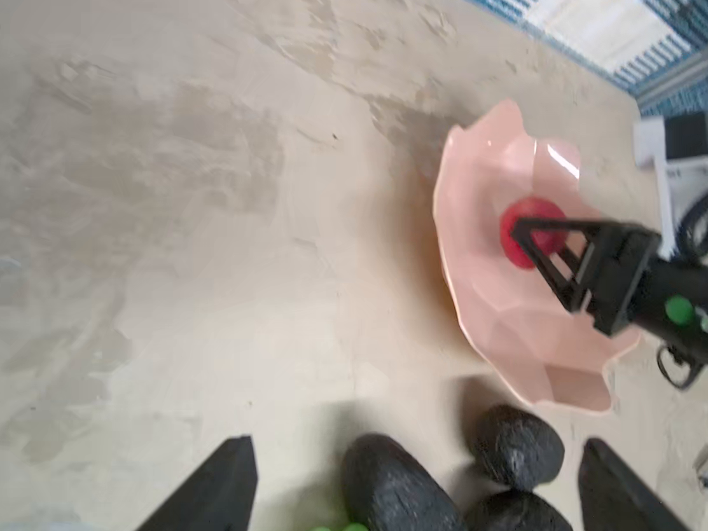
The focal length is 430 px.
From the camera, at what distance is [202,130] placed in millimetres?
290

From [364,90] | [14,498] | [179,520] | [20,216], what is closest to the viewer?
[179,520]

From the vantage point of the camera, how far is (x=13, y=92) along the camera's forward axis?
0.246 metres

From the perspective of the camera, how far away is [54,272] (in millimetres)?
237

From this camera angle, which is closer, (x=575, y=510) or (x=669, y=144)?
(x=669, y=144)

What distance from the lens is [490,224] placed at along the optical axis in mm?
396

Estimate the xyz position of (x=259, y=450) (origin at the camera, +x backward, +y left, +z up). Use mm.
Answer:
(-264, 51, -96)

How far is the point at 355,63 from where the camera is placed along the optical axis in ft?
1.223

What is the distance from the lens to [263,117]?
0.314 meters

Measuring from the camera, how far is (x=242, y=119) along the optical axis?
306mm

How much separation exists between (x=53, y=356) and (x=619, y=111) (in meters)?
0.777

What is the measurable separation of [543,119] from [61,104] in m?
0.491

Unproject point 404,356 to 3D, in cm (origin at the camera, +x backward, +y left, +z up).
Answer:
(-32.5, -4.0, -6.2)

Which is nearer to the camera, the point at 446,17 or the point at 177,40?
the point at 177,40

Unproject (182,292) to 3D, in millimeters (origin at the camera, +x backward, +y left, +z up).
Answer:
(-263, 95, -12)

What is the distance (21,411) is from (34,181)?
104mm

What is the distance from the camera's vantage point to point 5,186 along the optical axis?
9.28 inches

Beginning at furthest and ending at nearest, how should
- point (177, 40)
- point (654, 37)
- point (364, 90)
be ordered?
point (654, 37), point (364, 90), point (177, 40)

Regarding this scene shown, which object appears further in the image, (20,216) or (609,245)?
(609,245)

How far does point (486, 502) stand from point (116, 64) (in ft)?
1.171

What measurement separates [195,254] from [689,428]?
59.7 cm

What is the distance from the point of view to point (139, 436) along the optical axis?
23.9 centimetres

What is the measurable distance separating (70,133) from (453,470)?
1.042ft
